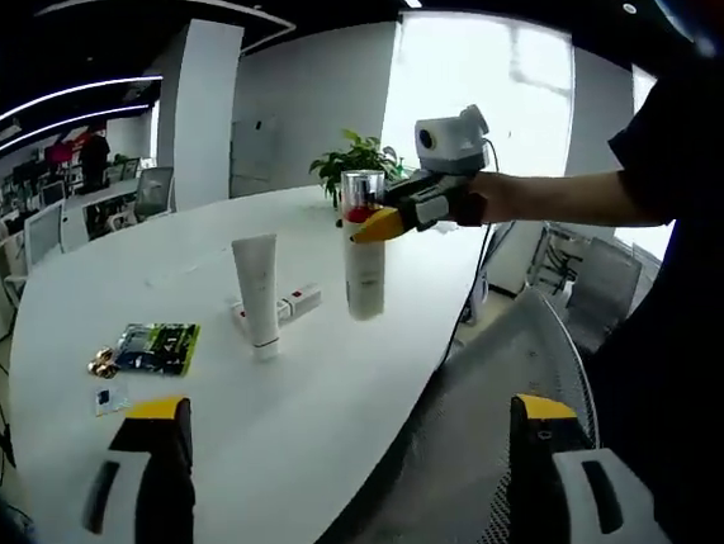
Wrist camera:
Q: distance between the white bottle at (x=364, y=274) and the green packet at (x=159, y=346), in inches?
13.7 inches
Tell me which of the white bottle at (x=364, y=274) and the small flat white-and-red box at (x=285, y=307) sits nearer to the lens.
The white bottle
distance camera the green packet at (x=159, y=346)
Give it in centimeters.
32.4 centimeters
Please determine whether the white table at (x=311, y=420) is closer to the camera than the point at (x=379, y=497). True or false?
False
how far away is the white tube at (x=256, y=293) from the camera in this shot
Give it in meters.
0.307 meters
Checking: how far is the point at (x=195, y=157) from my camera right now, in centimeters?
230.9 centimeters
